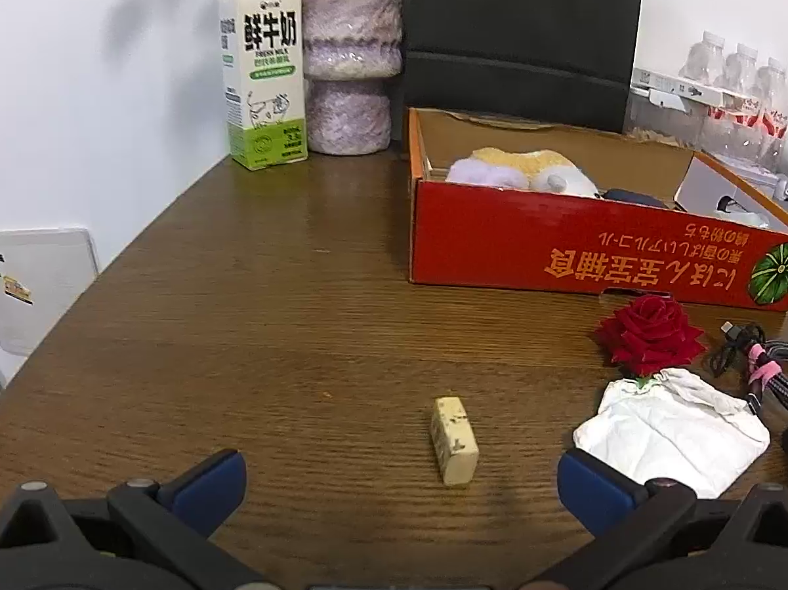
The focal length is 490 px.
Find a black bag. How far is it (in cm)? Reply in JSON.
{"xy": [527, 14], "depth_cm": 43.9}
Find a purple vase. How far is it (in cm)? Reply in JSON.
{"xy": [351, 57], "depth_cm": 46.4}
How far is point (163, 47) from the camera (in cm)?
56.2
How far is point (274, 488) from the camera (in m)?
0.191
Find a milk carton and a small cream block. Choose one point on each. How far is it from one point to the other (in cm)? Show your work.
Milk carton: at (264, 70), depth: about 44.7 cm
Small cream block: at (455, 448), depth: about 18.5 cm
Gap across the image: about 35.9 cm
Depth gap = 44.7 - 18.5 = 26.2 cm
Distance = sqrt(gap across the image^2 + depth gap^2) = sqrt(35.9^2 + 26.2^2) = 44.4 cm
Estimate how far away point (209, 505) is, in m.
0.113
